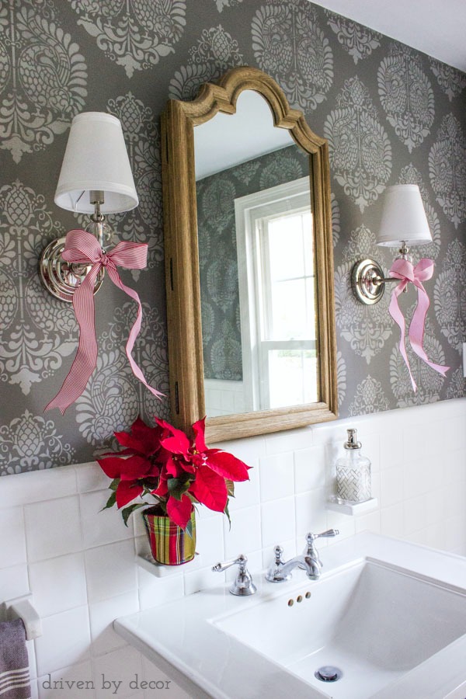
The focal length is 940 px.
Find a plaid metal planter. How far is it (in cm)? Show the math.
Location: (168, 538)
Edge pixels: (145, 509), (187, 561)
Size in the image = √((187 − 145)² + (561 − 509)²) = 67 px
Real size ≈ 13.5 cm
Depth = focal length × real size / size in the image = 940 × 13.5 / 67 = 189.4 cm
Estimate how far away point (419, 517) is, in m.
2.571
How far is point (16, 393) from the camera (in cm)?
182.5
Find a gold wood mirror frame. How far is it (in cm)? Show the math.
Location: (189, 259)
Edge pixels: (227, 73), (245, 433)
Size in the image = √((245 − 227)² + (433 − 73)²) = 360 px
Real size ≈ 77.7 cm
Depth = focal length × real size / size in the image = 940 × 77.7 / 360 = 202.9 cm
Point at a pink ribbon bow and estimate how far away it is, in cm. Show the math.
Location: (85, 309)
Edge pixels: (62, 413), (96, 239)
Size in the image = √((96 − 62)² + (413 − 239)²) = 177 px
Real size ≈ 34.0 cm
Depth = focal length × real size / size in the image = 940 × 34.0 / 177 = 180.6 cm
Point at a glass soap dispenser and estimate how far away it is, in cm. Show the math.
Location: (352, 473)
Edge pixels: (352, 429), (352, 502)
Size in the image = 502 − 429 = 73 px
Real size ≈ 17.8 cm
Depth = focal length × real size / size in the image = 940 × 17.8 / 73 = 229.2 cm
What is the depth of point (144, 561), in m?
1.920
